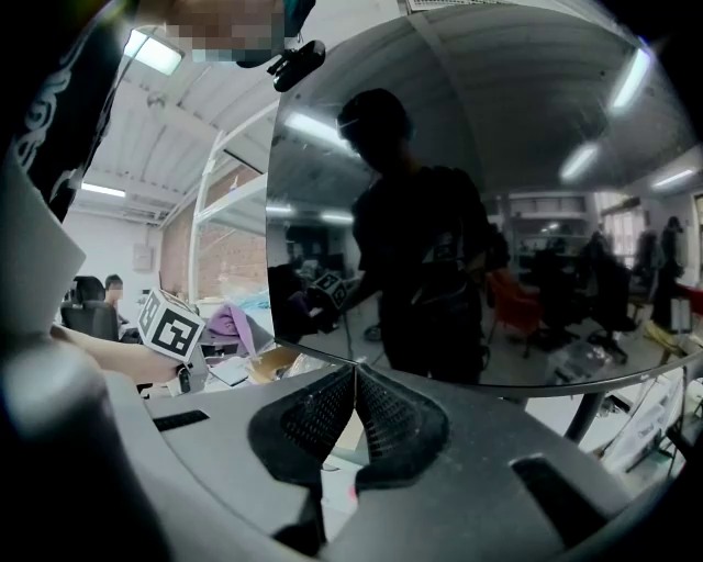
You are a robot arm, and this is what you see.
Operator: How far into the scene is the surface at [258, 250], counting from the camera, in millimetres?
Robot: 1279 millimetres
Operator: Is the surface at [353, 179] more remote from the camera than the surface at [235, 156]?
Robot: No
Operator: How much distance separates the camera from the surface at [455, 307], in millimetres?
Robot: 151 millimetres
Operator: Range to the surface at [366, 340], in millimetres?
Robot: 210 millimetres
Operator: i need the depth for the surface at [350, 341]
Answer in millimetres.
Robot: 223 millimetres
